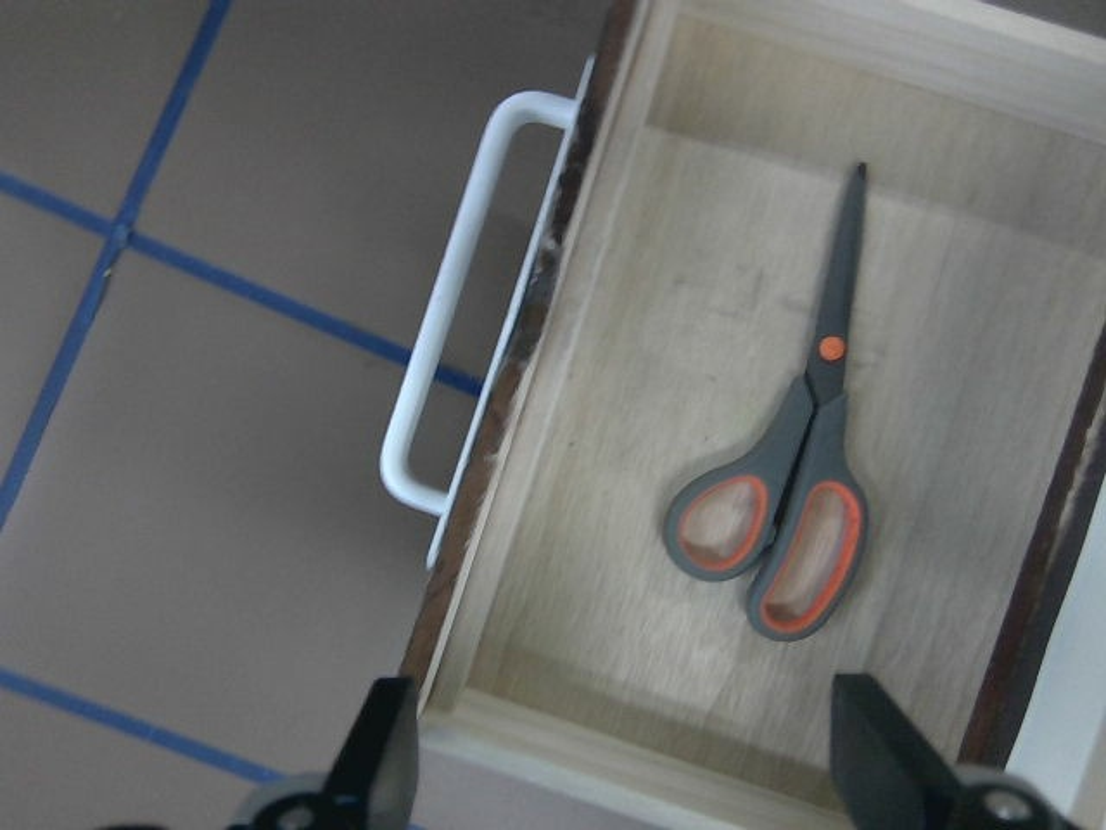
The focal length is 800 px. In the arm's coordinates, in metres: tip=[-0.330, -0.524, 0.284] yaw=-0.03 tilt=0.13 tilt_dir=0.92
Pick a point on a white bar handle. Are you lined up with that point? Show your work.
White bar handle: at (527, 108)
Where the gripper would land: (556, 553)
Error right in the image ~ -0.011 m
Error up in the image ~ 0.176 m
Image right, in the arm's axes = (cos(yaw), sin(yaw)) = (cos(-0.03), sin(-0.03)) = (1.000, -0.030)
Image up, in the arm's axes = (-sin(yaw), cos(yaw)) = (0.030, 1.000)
Move = error right * image right + error up * image up = -0.011 * (1.000, -0.030) + 0.176 * (0.030, 1.000) = (-0.006, 0.176) m
Target = tip + move = (-0.330, -0.524) + (-0.006, 0.176) = (-0.336, -0.348) m
Distance to move = sqrt((-0.006)**2 + 0.176**2) = 0.176 m
Lined up (within 0.02 m)? 0.176 >= 0.02, so no
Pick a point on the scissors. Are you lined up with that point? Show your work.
Scissors: at (785, 505)
Where the gripper would land: (556, 553)
Error right in the image ~ 0.094 m
Error up in the image ~ 0.019 m
Image right, in the arm's axes = (cos(yaw), sin(yaw)) = (cos(-0.03), sin(-0.03)) = (1.000, -0.030)
Image up, in the arm's axes = (-sin(yaw), cos(yaw)) = (0.030, 1.000)
Move = error right * image right + error up * image up = 0.094 * (1.000, -0.030) + 0.019 * (0.030, 1.000) = (0.095, 0.016) m
Target = tip + move = (-0.330, -0.524) + (0.095, 0.016) = (-0.235, -0.508) m
Distance to move = sqrt(0.095**2 + 0.016**2) = 0.096 m
Lined up (within 0.02 m)? 0.096 >= 0.02, so no
